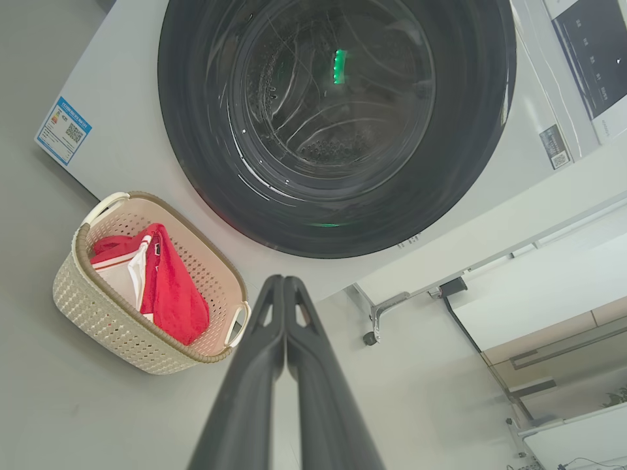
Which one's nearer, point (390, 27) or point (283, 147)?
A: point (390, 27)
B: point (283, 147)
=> A
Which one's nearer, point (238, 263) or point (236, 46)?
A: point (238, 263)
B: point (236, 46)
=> B
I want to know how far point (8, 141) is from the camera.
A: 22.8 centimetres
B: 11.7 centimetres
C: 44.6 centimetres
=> C
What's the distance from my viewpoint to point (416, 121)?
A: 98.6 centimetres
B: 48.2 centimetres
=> B
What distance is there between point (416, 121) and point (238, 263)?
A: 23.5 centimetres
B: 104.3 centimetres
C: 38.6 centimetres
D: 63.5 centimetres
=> C
